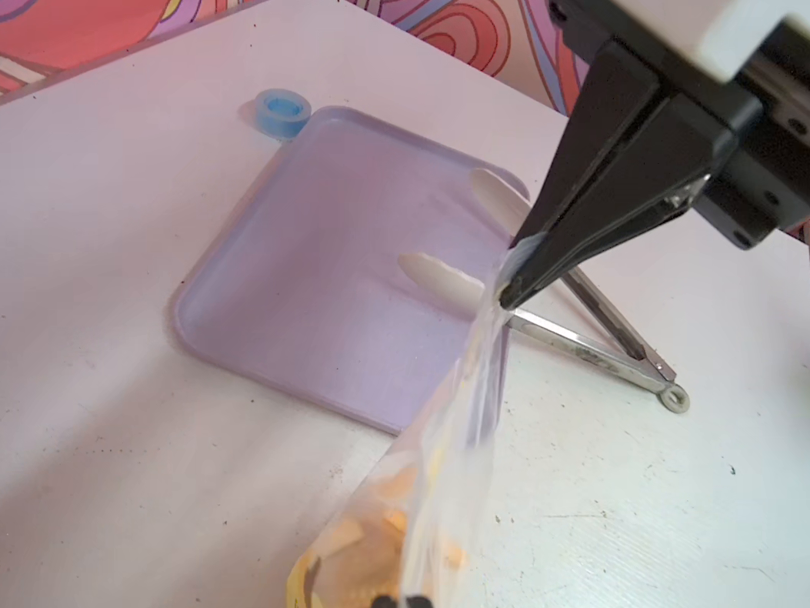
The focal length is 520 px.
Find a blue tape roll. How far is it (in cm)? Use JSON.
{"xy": [281, 111], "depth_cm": 49.0}
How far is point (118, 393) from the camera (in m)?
0.301
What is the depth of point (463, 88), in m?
0.636
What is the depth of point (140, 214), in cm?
38.8
